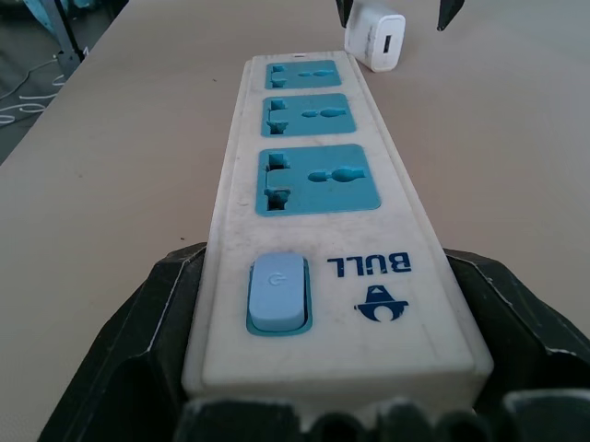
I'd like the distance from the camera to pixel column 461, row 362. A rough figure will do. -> 0.06 m
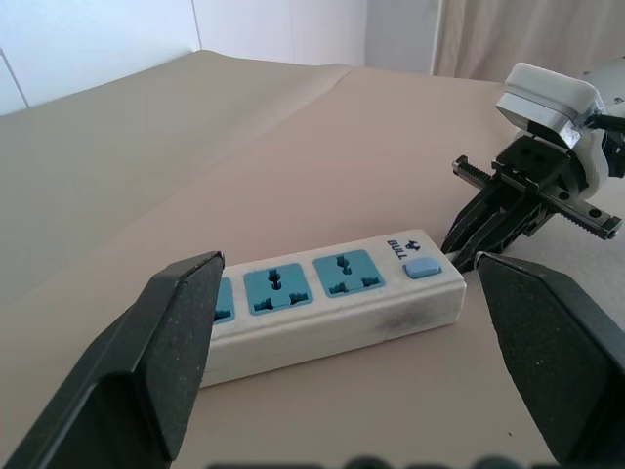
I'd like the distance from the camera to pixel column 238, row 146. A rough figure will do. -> 0.47 m
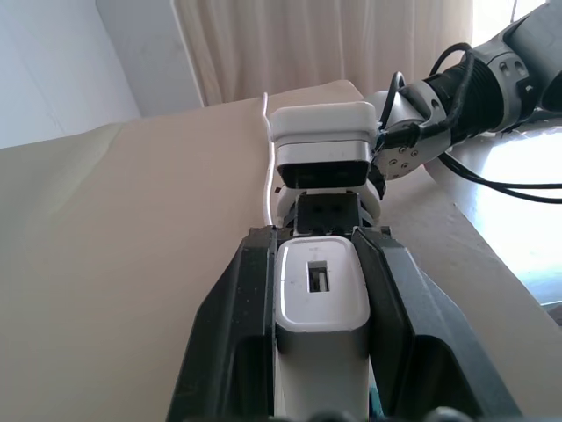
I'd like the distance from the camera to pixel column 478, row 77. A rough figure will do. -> 0.25 m
